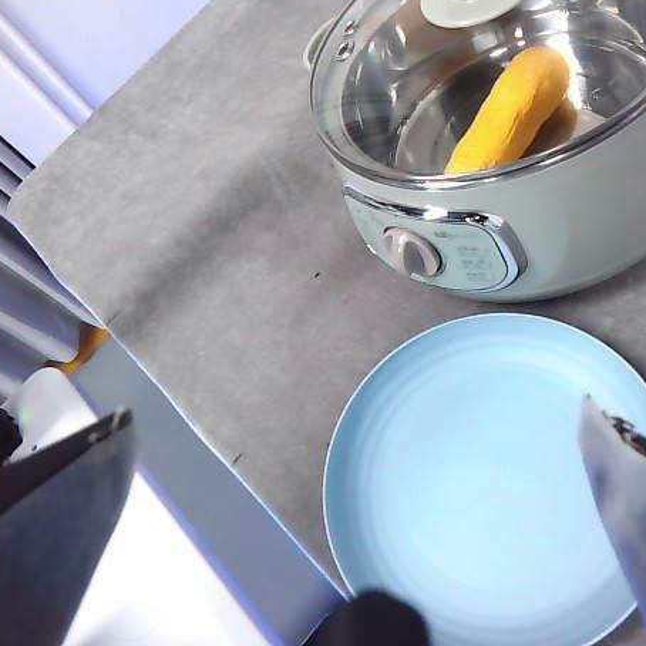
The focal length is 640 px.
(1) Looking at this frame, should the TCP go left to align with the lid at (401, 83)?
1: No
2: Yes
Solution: 1
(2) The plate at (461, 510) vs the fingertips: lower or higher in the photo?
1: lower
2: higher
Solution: 1
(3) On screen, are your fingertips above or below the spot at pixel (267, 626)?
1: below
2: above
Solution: 2
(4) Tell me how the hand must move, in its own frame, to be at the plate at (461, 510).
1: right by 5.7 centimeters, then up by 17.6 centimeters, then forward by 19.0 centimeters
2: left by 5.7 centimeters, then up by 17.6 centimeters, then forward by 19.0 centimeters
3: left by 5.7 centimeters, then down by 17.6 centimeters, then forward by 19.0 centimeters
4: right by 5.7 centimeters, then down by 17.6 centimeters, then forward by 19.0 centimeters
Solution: 4
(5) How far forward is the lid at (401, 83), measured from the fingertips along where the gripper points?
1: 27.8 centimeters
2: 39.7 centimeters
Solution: 2
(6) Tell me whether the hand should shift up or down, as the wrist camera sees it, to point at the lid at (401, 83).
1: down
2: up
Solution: 2
